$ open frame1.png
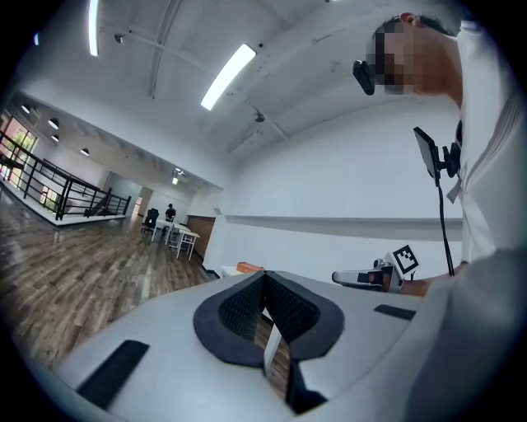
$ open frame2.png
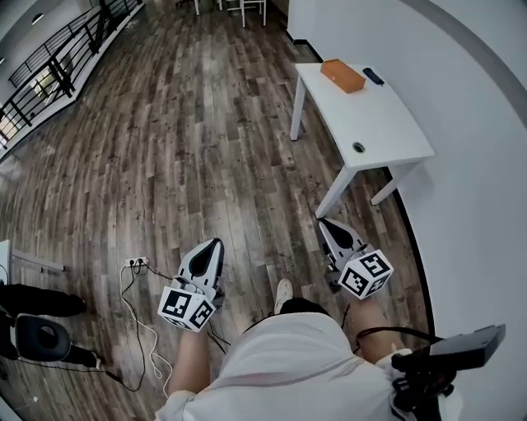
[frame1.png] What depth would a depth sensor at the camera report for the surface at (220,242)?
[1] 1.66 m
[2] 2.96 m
[2] 2.96 m
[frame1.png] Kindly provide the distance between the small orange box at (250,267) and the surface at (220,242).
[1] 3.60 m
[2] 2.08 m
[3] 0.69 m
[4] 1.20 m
[2] 2.08 m
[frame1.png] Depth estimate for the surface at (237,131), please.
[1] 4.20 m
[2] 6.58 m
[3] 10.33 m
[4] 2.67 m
[4] 2.67 m
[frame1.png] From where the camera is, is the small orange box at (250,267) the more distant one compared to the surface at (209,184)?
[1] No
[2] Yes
[1] No
